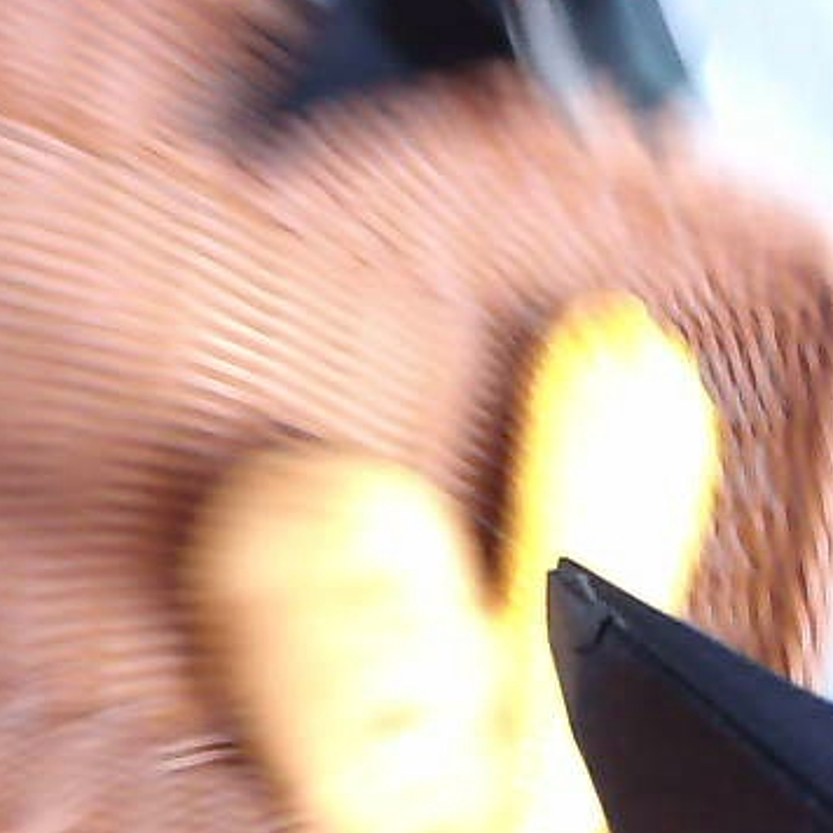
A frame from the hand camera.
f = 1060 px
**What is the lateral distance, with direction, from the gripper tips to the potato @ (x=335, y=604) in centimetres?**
1.4 cm right

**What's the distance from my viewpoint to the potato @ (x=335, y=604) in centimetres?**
around 22.1 cm

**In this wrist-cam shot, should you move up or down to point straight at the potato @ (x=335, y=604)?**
down

